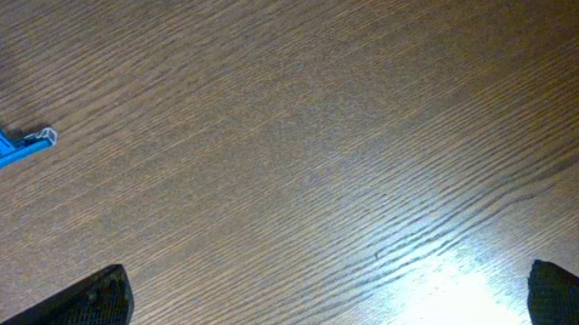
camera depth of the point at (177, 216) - 0.245 m.
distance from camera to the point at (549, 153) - 0.255 m.
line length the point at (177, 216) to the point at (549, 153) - 0.247 m.
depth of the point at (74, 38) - 0.224 m.
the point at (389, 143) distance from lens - 0.246 m.
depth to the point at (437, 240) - 0.259 m.
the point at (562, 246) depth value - 0.267 m.
